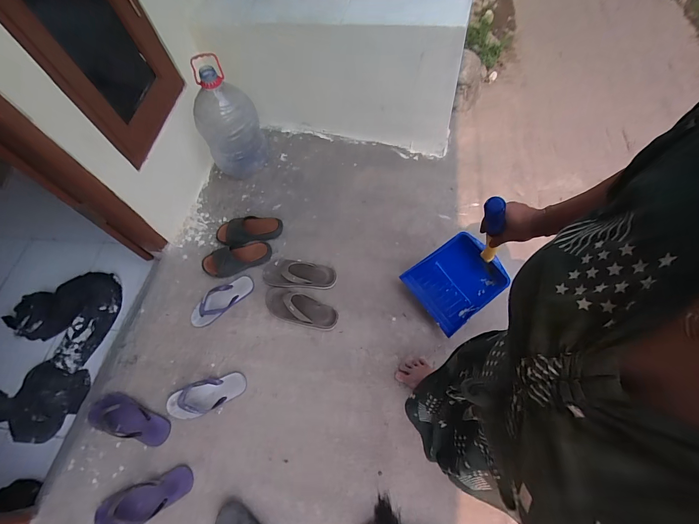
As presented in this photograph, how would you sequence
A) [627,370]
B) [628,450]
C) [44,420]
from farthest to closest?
[44,420]
[627,370]
[628,450]

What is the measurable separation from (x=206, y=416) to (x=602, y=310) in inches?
43.43

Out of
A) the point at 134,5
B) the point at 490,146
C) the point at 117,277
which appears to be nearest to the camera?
the point at 134,5

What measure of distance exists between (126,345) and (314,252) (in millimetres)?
730

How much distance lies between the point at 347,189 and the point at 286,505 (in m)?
1.14

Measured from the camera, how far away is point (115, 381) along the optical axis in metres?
1.08

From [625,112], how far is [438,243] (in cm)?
127.0

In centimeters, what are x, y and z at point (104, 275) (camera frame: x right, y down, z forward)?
(-103.1, 5.8, 140.3)

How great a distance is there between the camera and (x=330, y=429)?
1042 mm

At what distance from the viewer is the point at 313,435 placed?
103.3 centimetres

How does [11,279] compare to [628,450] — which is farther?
[11,279]

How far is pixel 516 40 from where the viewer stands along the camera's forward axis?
1.95 m

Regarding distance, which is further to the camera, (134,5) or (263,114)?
(263,114)

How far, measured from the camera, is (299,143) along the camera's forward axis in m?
1.53

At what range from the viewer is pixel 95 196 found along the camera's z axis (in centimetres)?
102.7

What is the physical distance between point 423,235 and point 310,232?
453 millimetres

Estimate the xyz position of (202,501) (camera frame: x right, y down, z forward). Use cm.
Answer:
(-41.4, 67.4, 94.1)

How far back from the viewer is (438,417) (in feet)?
2.59

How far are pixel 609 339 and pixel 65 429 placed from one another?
5.155 ft

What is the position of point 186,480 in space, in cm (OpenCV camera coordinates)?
(-46.7, 62.6, 95.7)

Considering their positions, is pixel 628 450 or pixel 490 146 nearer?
pixel 628 450

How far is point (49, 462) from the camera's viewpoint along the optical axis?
1.11 m

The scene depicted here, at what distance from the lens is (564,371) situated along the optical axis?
0.805ft
